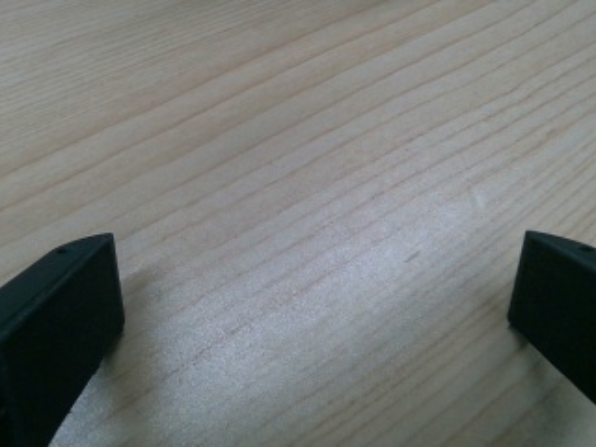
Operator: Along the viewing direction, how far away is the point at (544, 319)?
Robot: The depth is 8.4 centimetres.
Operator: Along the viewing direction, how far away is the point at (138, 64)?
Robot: The depth is 14.6 centimetres.
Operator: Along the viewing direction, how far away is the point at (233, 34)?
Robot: The depth is 15.7 centimetres.
